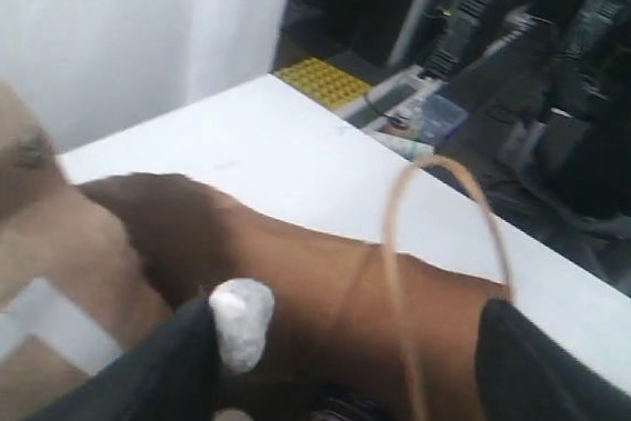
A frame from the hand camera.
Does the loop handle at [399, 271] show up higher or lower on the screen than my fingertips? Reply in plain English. The loop handle at [399, 271] is higher in the picture.
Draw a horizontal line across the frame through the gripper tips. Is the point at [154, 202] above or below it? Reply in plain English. In the frame, the point at [154, 202] is above the gripper tips.
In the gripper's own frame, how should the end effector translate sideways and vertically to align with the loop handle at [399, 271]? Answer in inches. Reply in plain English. The sideways and vertical offset from the gripper's axis to the loop handle at [399, 271] is 0.9in right and 1.9in down.
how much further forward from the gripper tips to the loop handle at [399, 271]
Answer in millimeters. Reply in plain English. Along the tool axis, the loop handle at [399, 271] sits beyond the tool tip by 118mm.
